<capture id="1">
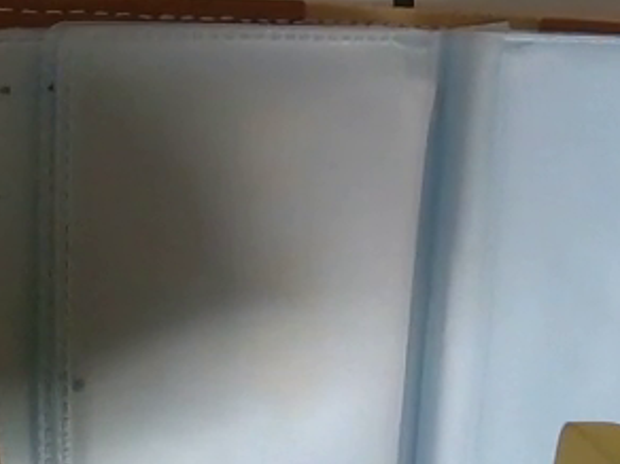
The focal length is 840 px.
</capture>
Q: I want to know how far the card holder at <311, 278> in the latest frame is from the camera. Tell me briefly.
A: About 0.110 m from the camera.
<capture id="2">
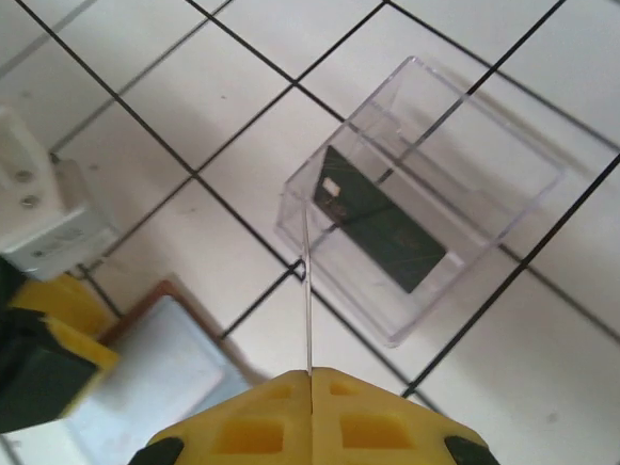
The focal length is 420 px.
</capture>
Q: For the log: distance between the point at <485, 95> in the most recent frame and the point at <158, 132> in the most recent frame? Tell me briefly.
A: Around 0.236 m, point to point.
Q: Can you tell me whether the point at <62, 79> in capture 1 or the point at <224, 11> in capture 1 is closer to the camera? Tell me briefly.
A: That's the point at <62, 79> in capture 1.
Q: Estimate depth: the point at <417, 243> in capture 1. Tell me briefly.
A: Its depth is about 0.120 m.
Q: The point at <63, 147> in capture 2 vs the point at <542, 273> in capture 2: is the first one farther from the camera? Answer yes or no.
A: yes
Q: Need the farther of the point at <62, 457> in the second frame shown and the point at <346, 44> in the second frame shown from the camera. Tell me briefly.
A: The point at <346, 44> in the second frame shown is the farther one.
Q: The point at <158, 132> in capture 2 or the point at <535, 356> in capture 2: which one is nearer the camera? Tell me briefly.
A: The point at <535, 356> in capture 2 is nearer.
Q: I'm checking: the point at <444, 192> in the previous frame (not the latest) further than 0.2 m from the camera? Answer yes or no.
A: no
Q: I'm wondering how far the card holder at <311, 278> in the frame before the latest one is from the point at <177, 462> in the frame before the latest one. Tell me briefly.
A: Straight line: 0.029 m.
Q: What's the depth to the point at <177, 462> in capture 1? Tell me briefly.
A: 0.109 m.
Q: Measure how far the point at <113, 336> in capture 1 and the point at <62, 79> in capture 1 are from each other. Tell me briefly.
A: 0.031 m or so.
